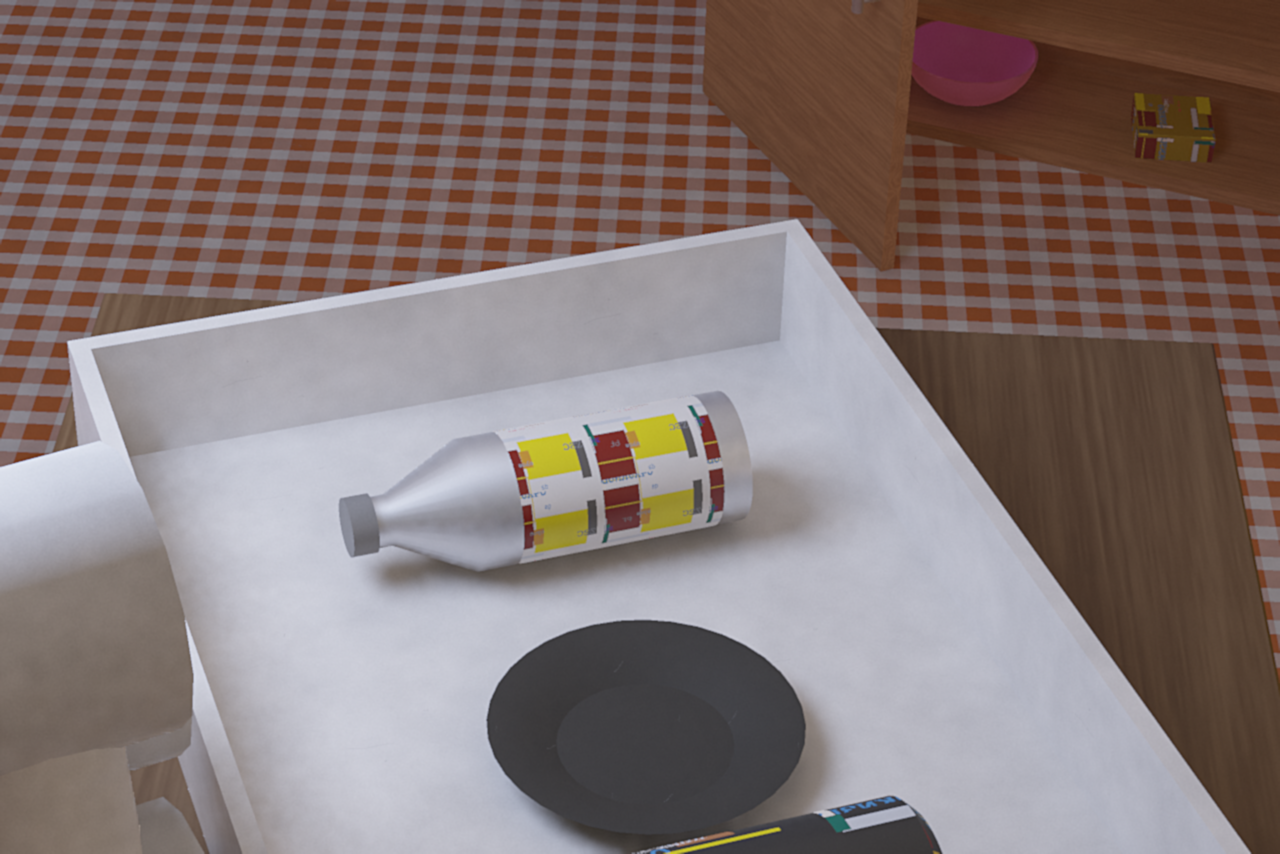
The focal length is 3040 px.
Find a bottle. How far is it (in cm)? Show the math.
Position in the image: (564, 486)
Opposite edges: (341, 528), (748, 451)
Apparent size = sqrt((748 - 341)^2 + (528 - 451)^2) = 414 px
Real size: about 20.6 cm
Distance = focal length * real size / apparent size = 3040 * 20.6 / 414 = 151.3 cm
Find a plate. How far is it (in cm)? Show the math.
Position in the image: (646, 726)
Opposite edges: (487, 726), (805, 726)
Apparent size = 805 - 487 = 318 px
Real size: about 14.7 cm
Distance = focal length * real size / apparent size = 3040 * 14.7 / 318 = 140.5 cm
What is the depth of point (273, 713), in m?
1.430
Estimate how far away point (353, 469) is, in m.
1.585
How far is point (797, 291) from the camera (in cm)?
164.9
